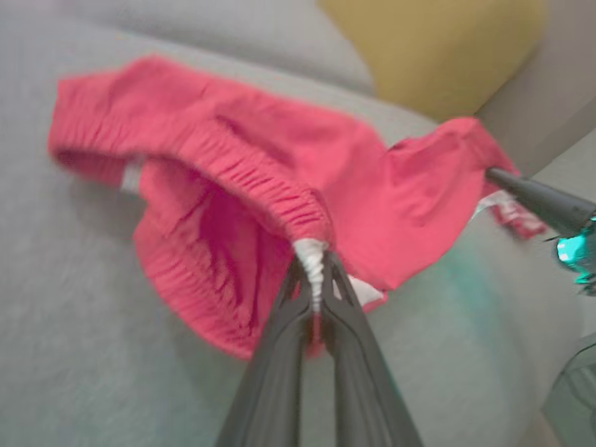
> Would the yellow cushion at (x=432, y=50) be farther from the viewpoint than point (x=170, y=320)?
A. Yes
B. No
A
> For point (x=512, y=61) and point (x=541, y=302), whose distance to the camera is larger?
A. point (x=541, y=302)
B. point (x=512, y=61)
B
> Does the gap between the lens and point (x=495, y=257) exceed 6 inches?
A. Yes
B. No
A
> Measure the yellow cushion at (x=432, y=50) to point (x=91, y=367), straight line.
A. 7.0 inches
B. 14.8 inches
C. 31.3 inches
C
